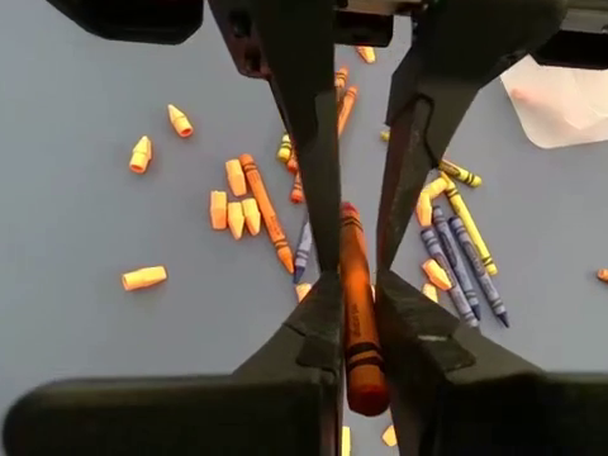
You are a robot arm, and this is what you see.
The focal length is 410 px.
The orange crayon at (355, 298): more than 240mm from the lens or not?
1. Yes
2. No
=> 2
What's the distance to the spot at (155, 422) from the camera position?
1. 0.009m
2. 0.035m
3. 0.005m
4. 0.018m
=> 2
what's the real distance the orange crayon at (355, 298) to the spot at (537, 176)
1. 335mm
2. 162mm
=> 1
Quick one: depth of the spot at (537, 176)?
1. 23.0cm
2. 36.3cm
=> 2
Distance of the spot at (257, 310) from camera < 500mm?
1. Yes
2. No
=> 1
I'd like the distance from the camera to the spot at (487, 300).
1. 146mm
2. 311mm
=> 2
